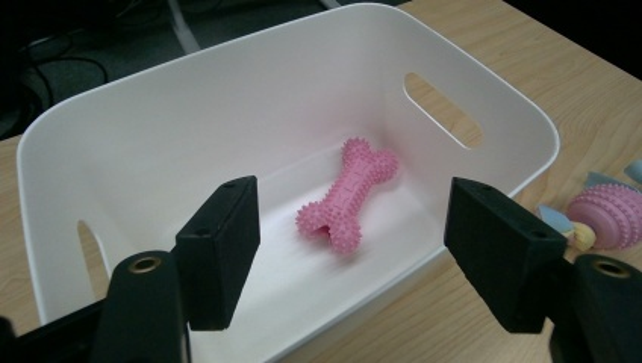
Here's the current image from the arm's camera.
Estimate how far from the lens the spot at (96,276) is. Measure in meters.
~0.278 m
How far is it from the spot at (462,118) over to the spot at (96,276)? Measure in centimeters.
~40.8 cm
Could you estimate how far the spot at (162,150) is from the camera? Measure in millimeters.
~244 mm
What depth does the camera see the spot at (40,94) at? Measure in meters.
~1.323 m
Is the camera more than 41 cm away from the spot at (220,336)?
No
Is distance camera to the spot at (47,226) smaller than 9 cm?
No
